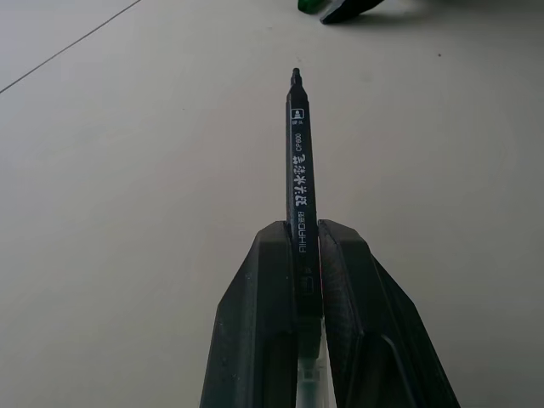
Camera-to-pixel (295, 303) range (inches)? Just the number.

2.5

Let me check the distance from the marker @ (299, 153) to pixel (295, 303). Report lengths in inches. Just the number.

2.1

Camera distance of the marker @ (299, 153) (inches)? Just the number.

4.1

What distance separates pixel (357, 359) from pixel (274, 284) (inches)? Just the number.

0.8

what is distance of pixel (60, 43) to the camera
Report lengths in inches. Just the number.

9.0

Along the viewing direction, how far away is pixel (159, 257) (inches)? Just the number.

5.7

